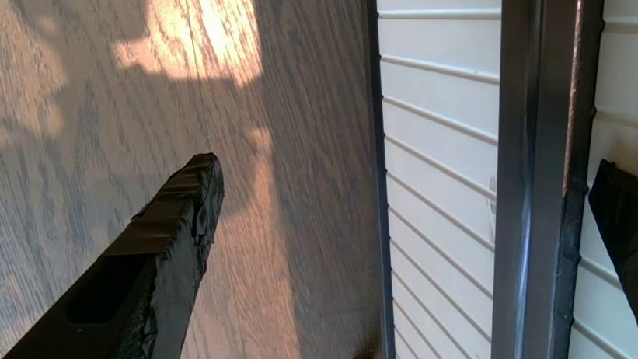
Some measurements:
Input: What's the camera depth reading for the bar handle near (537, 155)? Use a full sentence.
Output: The distance from the camera to the bar handle near (537, 155) comes out to 0.133 meters.
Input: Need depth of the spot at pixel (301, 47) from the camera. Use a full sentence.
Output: The spot at pixel (301, 47) has a depth from the camera of 0.380 meters.
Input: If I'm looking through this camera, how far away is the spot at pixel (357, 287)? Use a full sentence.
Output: The spot at pixel (357, 287) lies at roughly 0.452 meters from the camera.
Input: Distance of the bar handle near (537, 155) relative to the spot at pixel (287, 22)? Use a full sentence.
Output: The bar handle near (537, 155) lies at a distance from the spot at pixel (287, 22) of about 0.275 meters.
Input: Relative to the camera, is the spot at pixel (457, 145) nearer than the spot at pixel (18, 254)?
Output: Yes.
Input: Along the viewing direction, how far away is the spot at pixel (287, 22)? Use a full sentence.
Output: The camera sees the spot at pixel (287, 22) at a depth of 0.373 meters.
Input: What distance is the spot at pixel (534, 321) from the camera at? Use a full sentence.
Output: The spot at pixel (534, 321) has a depth from the camera of 0.144 meters.
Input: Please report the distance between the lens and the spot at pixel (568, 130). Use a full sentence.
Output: Relative to the camera, the spot at pixel (568, 130) sits at a depth of 0.125 meters.
